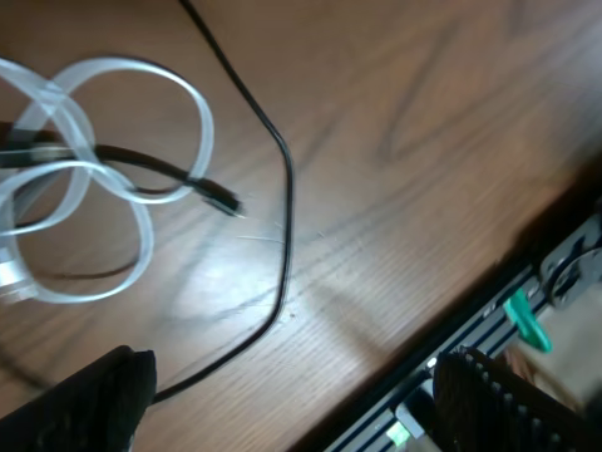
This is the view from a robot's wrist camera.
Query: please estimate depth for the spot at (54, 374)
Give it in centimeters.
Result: ~25.5cm.
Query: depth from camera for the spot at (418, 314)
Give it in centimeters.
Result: ~35.1cm.
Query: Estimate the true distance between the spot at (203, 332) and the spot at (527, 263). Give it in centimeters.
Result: ~28.3cm.
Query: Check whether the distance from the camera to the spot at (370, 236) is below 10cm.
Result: Nope.
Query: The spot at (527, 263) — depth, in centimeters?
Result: ~36.2cm.
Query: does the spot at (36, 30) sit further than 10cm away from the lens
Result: Yep.
